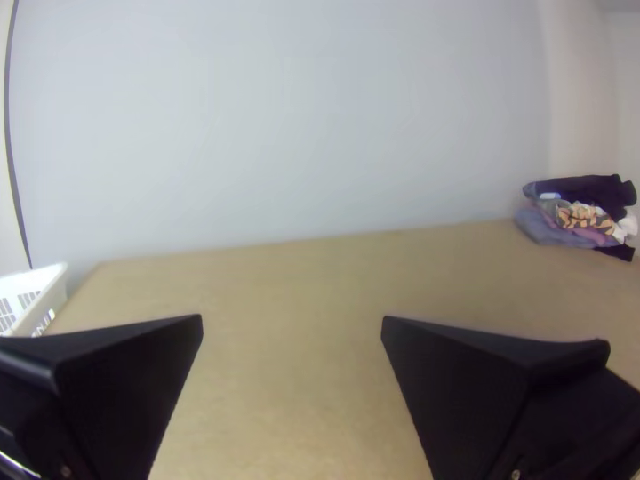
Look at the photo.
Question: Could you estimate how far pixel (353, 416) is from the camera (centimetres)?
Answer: 21.2 cm

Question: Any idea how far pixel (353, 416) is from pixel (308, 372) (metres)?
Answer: 0.065 m

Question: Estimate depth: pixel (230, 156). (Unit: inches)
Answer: 27.2 in

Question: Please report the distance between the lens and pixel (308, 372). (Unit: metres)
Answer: 0.261 m

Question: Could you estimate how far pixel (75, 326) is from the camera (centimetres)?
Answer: 29.2 cm

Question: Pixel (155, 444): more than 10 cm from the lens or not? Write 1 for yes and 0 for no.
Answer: 0

